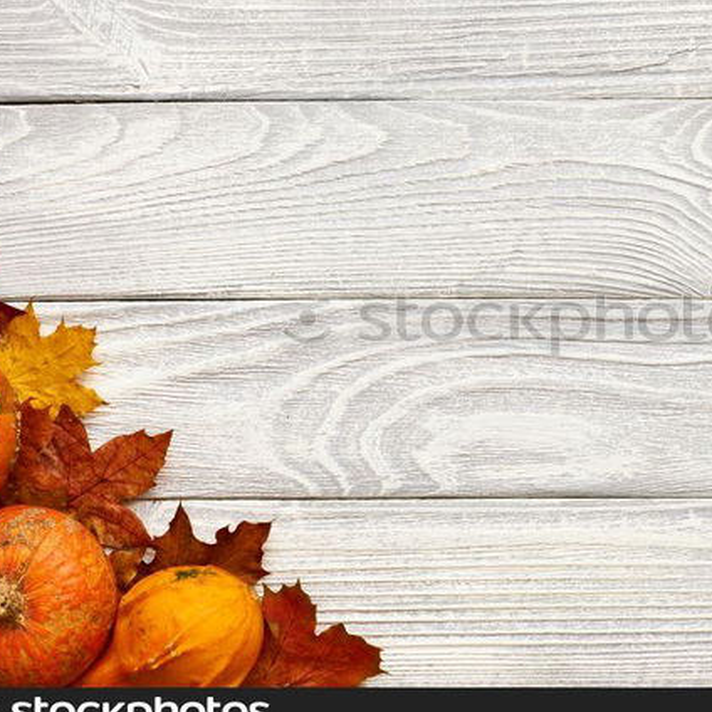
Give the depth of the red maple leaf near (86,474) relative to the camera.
961 mm.
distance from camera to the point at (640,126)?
1001 mm.
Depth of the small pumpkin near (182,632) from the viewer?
906 mm.
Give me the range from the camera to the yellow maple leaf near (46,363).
975 mm.
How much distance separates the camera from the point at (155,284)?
993 mm.
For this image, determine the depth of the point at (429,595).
970 mm.
